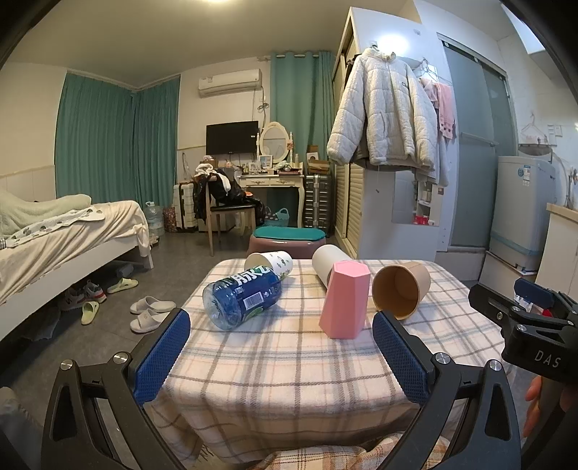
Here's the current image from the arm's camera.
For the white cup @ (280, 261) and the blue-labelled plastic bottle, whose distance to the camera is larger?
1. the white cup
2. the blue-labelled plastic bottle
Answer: 1
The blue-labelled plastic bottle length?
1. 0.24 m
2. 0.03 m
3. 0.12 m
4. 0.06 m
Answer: 3
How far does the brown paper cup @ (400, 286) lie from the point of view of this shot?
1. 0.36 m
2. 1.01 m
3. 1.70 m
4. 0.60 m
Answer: 1
